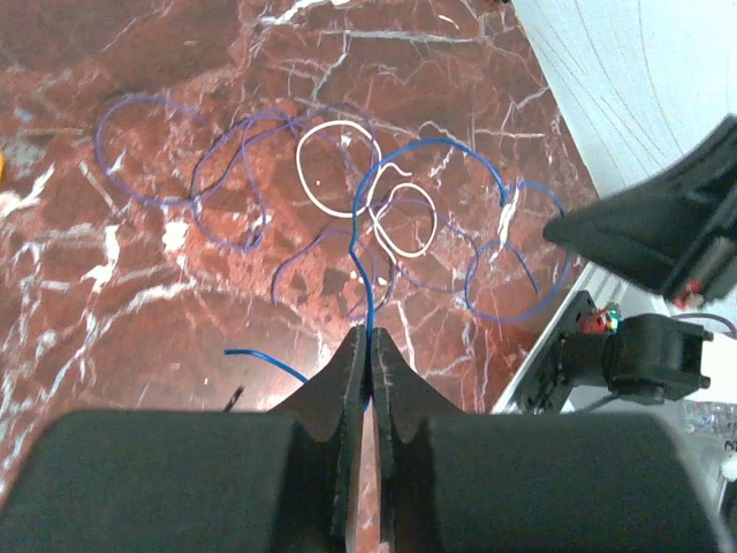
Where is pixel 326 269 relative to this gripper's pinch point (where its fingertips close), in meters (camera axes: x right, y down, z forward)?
(-0.030, -0.025, 0.225)

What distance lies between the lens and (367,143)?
1.353 ft

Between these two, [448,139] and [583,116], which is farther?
[583,116]

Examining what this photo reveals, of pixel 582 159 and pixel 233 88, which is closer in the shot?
pixel 233 88

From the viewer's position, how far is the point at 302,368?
0.35m

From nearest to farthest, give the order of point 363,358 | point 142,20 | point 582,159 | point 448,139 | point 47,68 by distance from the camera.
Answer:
1. point 363,358
2. point 47,68
3. point 142,20
4. point 448,139
5. point 582,159

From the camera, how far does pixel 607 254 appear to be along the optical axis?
0.28m

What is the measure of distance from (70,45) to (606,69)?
2.039ft

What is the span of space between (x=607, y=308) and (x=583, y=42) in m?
0.36

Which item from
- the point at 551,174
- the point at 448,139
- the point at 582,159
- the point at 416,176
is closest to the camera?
the point at 416,176

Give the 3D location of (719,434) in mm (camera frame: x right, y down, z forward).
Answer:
(572, 257, 731)

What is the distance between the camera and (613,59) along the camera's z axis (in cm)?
59.4

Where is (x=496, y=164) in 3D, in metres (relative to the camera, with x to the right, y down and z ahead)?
(0.147, -0.131, 0.519)

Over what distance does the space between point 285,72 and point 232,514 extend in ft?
1.28

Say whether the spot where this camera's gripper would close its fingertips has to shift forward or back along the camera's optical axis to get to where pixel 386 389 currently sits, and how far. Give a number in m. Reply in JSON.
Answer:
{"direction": "back", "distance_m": 0.059}

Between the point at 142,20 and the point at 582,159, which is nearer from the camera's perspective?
the point at 142,20

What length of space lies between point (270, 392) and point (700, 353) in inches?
15.74

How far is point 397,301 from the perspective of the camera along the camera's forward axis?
41.6 cm

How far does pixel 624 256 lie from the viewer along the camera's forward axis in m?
0.28

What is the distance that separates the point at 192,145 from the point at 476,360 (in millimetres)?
334

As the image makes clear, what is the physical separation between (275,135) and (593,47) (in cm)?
48.9

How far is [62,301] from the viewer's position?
0.27 meters

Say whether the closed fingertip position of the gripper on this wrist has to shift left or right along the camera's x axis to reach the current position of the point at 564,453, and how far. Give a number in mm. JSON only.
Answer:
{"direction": "right", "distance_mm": 20}

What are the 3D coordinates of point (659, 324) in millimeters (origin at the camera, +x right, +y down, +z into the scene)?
(287, 46, 443)

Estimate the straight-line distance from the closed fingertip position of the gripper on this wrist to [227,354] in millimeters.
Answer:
199

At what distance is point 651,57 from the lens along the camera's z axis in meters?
0.57

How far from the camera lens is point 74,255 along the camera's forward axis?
0.891ft
